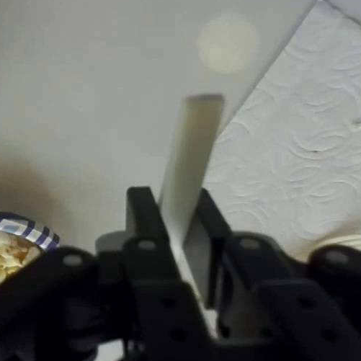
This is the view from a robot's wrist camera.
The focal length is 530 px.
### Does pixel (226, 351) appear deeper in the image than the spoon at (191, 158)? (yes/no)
no

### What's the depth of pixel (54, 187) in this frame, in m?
Looks like 0.351 m.

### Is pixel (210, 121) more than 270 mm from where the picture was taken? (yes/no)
no

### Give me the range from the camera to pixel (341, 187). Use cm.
It's 41.4 cm away.

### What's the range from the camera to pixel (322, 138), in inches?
Looks like 15.4 in.

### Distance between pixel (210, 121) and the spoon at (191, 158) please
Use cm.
Best guess: 1.2 cm.

